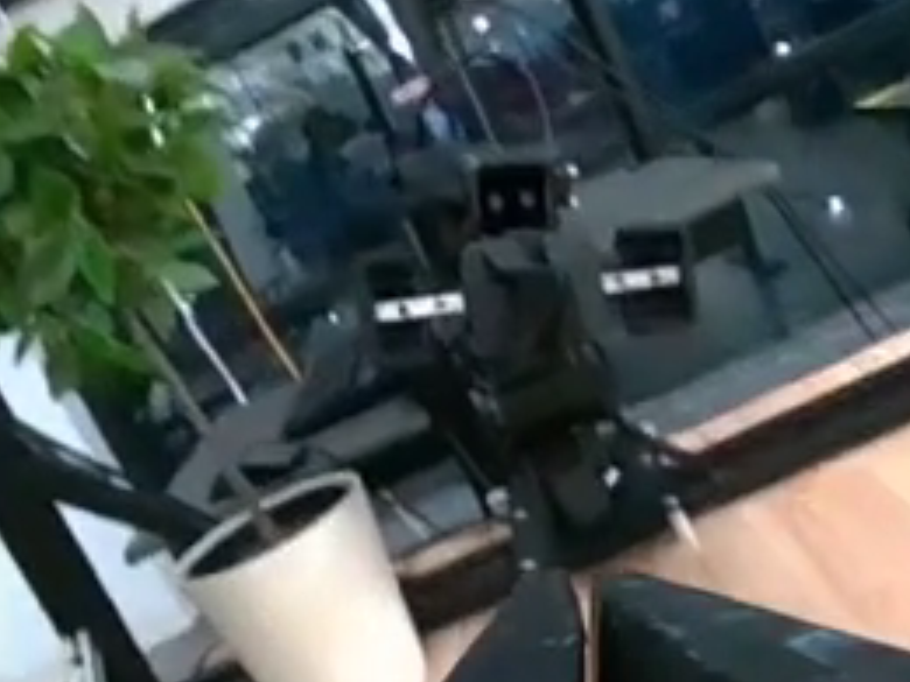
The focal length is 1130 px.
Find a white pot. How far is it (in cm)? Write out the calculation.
Position in the image: (302, 610)
Edges: (239, 659), (394, 569)
Size in the image = sqrt((394 - 239)^2 + (659 - 569)^2) = 179 px
True size: about 11.1 cm
Depth = focal length * true size / size in the image = 1130 * 11.1 / 179 = 70.1 cm
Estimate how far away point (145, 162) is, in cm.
60.9
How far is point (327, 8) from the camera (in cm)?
377.0
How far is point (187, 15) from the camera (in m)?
3.605
